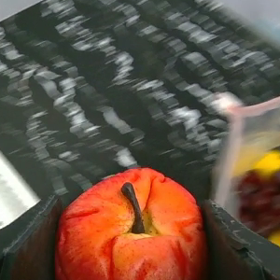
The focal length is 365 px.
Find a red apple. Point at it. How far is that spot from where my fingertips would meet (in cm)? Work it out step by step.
Where the fingertips would meet: at (133, 212), depth ≈ 14.9 cm
Red apple: at (131, 256), depth ≈ 11.2 cm
Ahead = object depth - fingertip depth = 11.2 - 14.9 = -3.7 cm
Right of the fingertips ≈ 0.0 cm
Down from the fingertips ≈ 0.9 cm
Straight-line distance = sqrt(ahead^2 + right^2 + down^2) = sqrt((-3.7)^2 + 0.0^2 + 0.9^2) = 3.8 cm
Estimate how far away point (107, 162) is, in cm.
50.9
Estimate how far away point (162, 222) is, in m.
0.124
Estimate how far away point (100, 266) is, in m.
0.111
